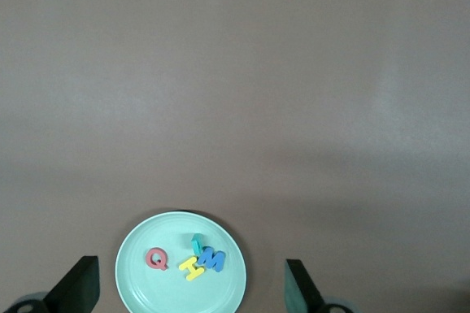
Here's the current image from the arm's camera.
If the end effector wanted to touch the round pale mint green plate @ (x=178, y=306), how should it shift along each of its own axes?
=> Left by 45 mm, down by 210 mm, forward by 321 mm.
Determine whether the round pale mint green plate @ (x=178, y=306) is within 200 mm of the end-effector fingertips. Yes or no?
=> No.
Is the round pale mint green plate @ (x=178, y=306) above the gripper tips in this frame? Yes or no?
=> No.
